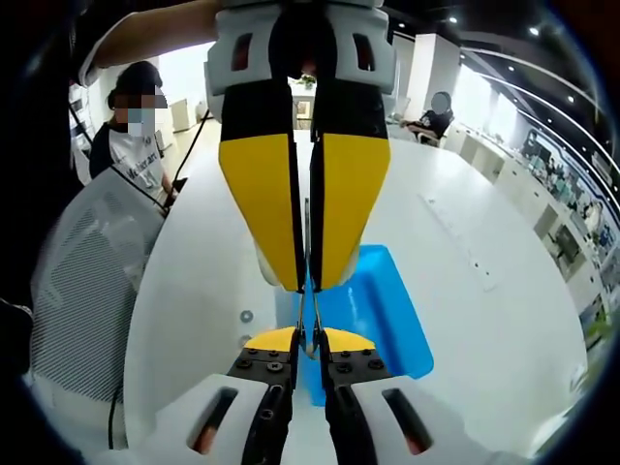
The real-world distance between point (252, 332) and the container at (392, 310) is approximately seven inches.
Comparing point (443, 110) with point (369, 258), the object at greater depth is point (443, 110).
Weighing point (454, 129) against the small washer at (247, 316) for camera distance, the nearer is the small washer at (247, 316).
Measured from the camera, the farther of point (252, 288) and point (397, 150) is point (397, 150).
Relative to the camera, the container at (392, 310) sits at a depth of nine inches.
